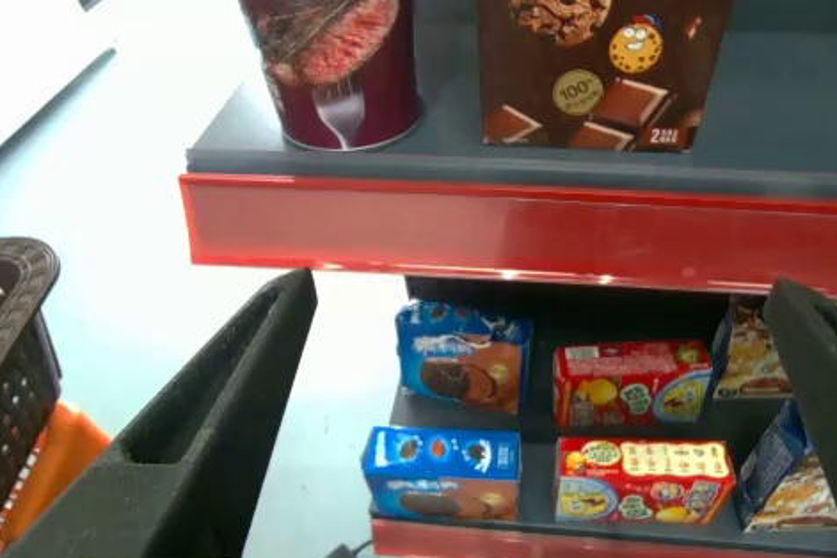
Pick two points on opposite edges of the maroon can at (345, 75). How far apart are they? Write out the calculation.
Real size: about 5.9 cm
Opposite edges: (265, 75), (414, 75)
Size in the image = 414 - 265 = 149 px
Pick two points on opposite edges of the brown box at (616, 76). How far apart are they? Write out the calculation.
Real size: about 8.4 cm
Opposite edges: (482, 76), (711, 76)
Size in the image = 711 - 482 = 229 px
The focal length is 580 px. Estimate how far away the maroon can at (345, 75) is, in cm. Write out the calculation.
Distance from the camera = focal length * real size / size in the image = 580 * 5.9 / 149 = 23.0 cm
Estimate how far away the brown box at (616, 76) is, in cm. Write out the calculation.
Distance from the camera = focal length * real size / size in the image = 580 * 8.4 / 229 = 21.3 cm
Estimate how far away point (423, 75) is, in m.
0.285
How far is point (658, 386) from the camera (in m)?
0.547
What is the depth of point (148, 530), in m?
0.069
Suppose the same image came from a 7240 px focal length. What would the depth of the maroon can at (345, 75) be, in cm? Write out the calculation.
Distance from the camera = focal length * real size / size in the image = 7240 * 5.9 / 149 = 286.7 cm
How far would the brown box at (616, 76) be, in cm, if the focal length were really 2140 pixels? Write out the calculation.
Distance from the camera = focal length * real size / size in the image = 2140 * 8.4 / 229 = 78.5 cm
